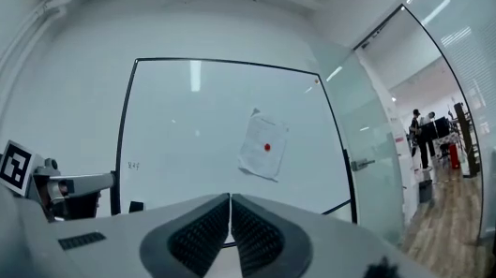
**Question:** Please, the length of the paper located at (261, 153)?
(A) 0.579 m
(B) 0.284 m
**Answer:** (B)

